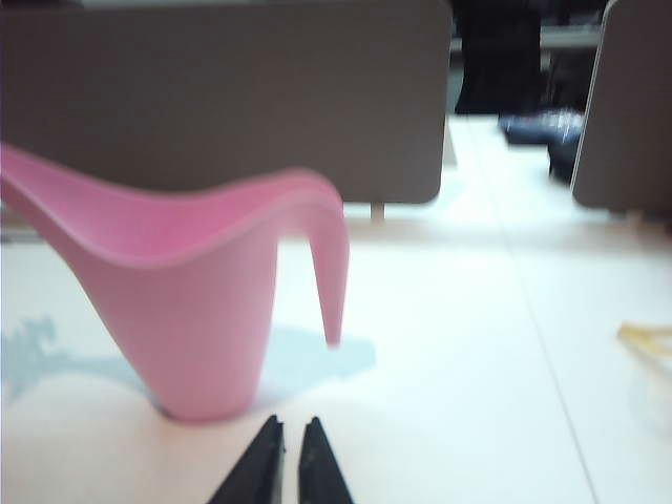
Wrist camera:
farther item, the can at (200, 314) vs the spot at (384, 109)	The spot at (384, 109)
the spot at (655, 76) camera range	64.7 cm
the spot at (519, 222)/the spot at (597, 364) farther from lens	The spot at (519, 222)
range the can at (200, 314) to the spot at (384, 109)	51.0 cm
camera range to the spot at (441, 266)	66.3 cm
